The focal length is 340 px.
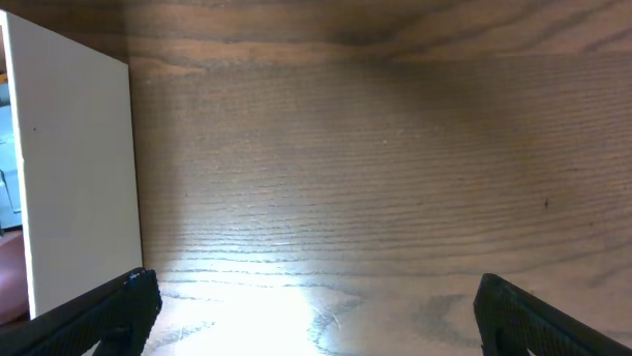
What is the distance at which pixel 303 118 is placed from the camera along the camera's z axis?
0.25 m

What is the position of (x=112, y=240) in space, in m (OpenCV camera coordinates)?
(-0.133, 0.041, 0.217)

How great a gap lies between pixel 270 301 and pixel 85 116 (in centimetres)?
18.0

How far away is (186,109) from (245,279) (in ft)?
0.45

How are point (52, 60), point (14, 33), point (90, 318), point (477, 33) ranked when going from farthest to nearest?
point (477, 33) → point (52, 60) → point (14, 33) → point (90, 318)

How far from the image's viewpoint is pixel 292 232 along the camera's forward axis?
25.7 cm

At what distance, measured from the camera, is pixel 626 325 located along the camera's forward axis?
263mm

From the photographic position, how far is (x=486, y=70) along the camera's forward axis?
0.814ft

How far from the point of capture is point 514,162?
25.3 cm

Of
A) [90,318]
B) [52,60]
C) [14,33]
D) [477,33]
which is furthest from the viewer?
[477,33]

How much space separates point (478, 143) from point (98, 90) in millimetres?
265

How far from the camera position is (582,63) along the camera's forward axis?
248 millimetres

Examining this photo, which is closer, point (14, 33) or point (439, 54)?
point (14, 33)

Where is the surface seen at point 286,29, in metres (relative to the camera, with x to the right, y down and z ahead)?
(-0.022, -0.109, 0.246)

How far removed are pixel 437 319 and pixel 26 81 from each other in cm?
29.9

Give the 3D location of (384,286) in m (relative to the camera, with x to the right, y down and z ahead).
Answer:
(0.053, 0.084, 0.261)

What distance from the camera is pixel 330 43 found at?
0.809 ft

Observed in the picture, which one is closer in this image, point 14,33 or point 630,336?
point 14,33

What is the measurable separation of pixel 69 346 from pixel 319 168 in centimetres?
20.0

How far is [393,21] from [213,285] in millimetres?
241

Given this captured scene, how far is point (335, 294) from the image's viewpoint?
26.1 cm

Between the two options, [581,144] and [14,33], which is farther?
[581,144]

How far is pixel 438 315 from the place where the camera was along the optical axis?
0.26 meters
